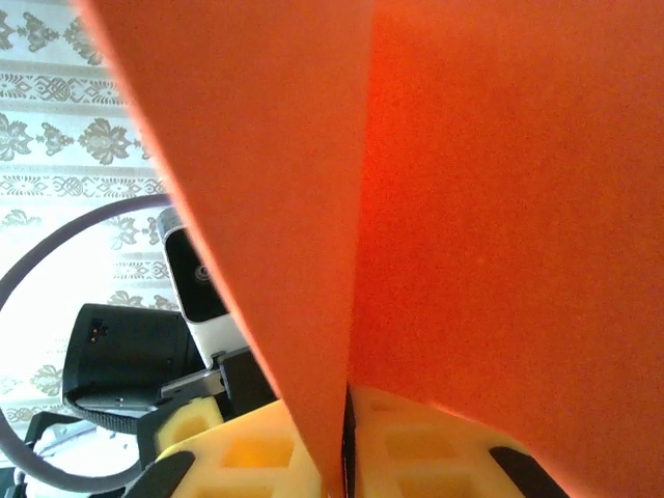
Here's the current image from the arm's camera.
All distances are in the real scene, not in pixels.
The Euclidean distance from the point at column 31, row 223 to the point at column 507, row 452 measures 75 centimetres.
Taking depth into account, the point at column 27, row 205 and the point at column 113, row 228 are 12 centimetres apart.
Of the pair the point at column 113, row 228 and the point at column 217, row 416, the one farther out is the point at column 113, row 228.
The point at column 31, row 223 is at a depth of 62 centimetres.
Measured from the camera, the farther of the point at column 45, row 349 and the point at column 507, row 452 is the point at column 45, row 349.
